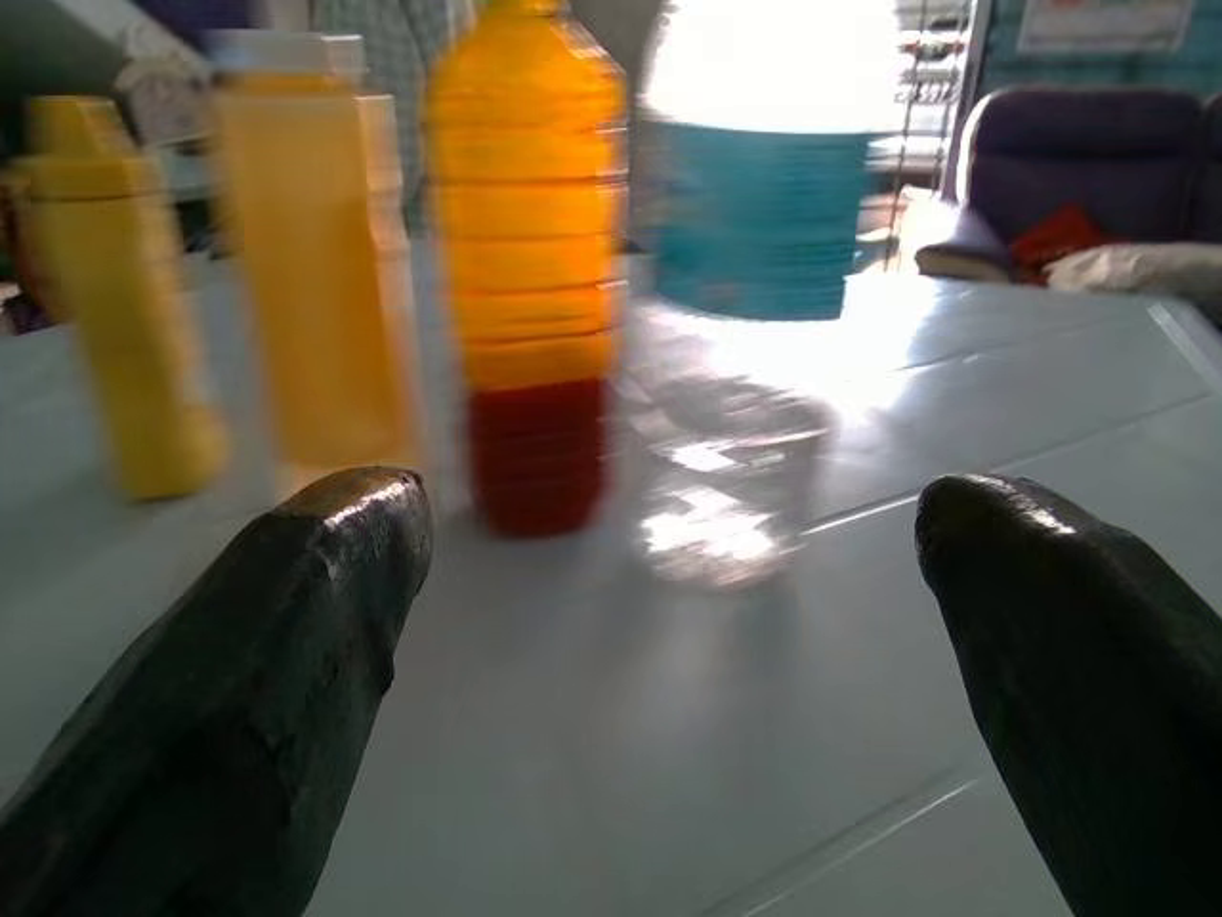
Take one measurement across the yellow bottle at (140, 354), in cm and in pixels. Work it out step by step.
True size ≈ 14.1 cm
Edges: (69, 98), (179, 494)
Size in the image = √((179 − 69)² + (494 − 98)²) = 411 px
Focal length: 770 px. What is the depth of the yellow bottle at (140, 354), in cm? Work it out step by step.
Depth = focal length × true size / size in the image = 770 × 14.1 / 411 = 26.4 cm
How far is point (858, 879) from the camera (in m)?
0.15
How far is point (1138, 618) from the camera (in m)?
0.06
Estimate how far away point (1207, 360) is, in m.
0.45
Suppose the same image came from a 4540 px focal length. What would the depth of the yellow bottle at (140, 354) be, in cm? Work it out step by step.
Depth = focal length × true size / size in the image = 4540 × 14.1 / 411 = 155.8 cm
